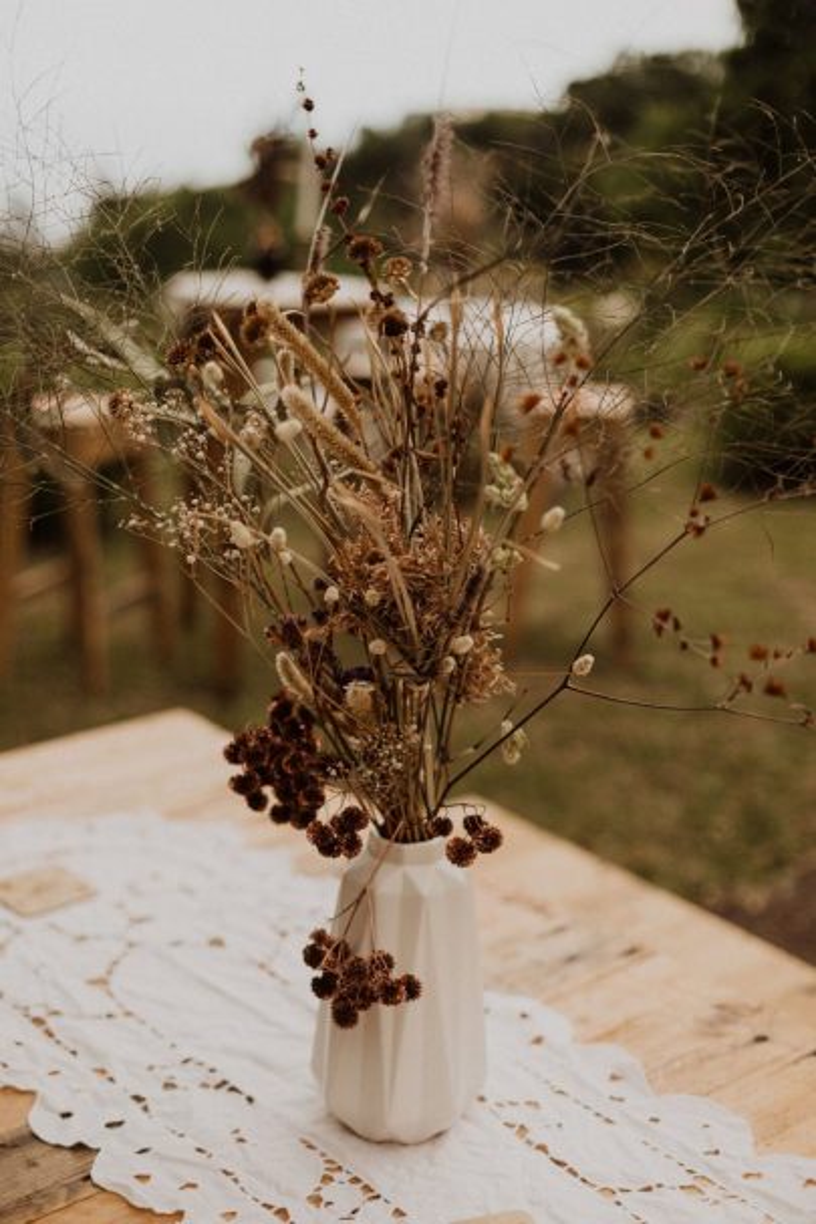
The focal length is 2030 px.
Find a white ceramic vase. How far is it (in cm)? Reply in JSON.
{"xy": [418, 1033], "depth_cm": 118.2}
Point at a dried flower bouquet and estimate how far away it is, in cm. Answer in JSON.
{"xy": [369, 546], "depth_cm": 109.2}
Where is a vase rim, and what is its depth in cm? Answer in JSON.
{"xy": [403, 848], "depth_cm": 116.7}
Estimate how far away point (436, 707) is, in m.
1.164
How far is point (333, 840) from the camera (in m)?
1.116
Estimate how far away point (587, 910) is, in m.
1.514
